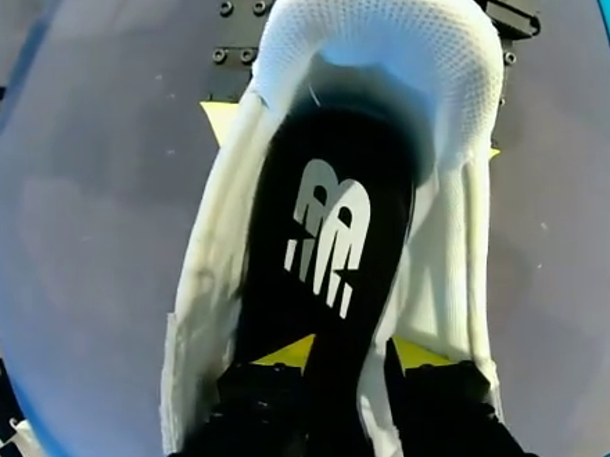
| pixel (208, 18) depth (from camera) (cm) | 14.8 |
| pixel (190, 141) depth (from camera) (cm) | 15.4 |
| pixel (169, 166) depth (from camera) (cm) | 15.5 |
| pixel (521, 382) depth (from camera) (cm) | 15.0 |
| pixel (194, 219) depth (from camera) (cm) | 15.6 |
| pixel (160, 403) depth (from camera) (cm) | 16.9 |
